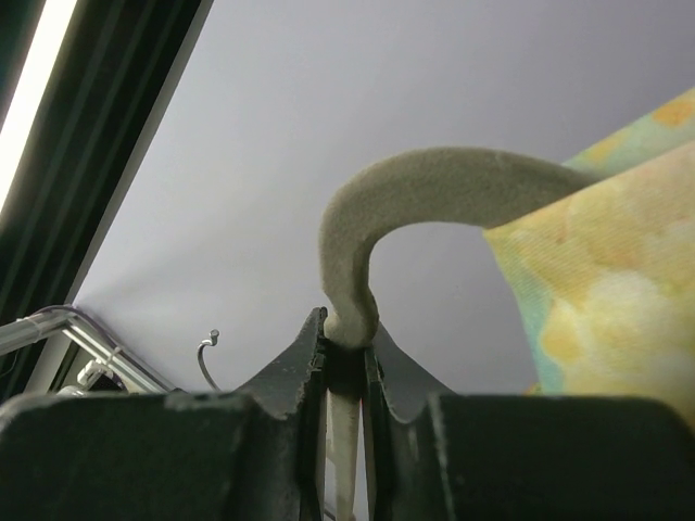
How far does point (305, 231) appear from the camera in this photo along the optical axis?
62.3 cm

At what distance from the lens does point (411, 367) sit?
0.308 feet

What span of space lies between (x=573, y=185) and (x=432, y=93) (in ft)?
1.652

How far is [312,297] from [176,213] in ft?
0.837

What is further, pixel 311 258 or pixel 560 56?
pixel 311 258

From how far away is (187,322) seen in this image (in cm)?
70.9

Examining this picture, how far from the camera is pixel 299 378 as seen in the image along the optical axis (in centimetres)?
8.7

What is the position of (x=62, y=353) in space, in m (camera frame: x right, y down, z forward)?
(-1.735, 0.528, 2.523)

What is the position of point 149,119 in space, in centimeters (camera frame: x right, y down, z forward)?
(-103.1, -74.0, 214.9)

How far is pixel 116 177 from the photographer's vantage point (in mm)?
2220

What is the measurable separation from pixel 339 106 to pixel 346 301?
51.2 cm

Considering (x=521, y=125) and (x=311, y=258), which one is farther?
(x=311, y=258)

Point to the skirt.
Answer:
(609,271)

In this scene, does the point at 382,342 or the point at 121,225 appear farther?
the point at 121,225

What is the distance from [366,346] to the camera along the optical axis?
116mm

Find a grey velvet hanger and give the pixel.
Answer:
(434,185)

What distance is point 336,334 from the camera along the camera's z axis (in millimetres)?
119

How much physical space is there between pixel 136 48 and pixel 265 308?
1.762 metres

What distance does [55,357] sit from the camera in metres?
2.541
